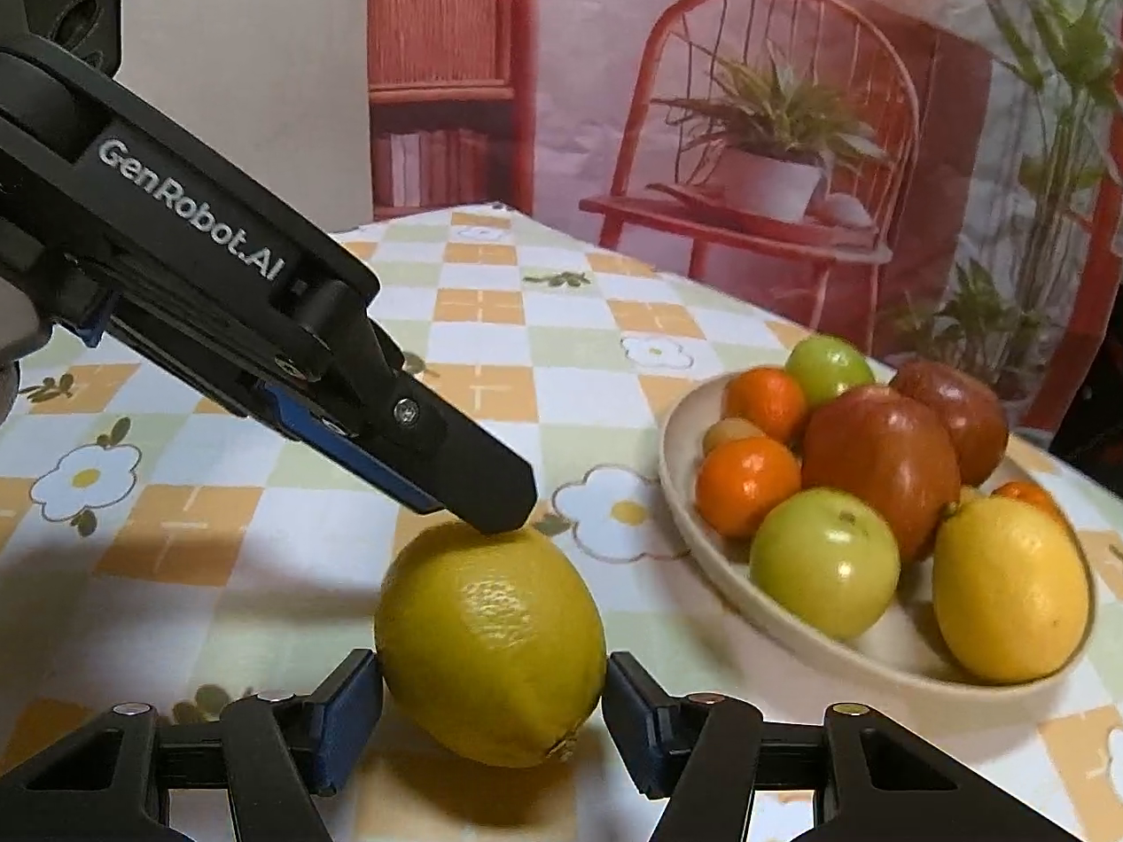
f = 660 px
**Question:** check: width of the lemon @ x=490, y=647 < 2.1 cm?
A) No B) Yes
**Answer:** A

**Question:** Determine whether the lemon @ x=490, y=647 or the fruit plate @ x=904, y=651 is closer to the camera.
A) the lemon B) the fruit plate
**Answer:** A

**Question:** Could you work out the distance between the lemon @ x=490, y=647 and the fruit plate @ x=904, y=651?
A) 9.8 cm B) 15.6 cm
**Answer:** B

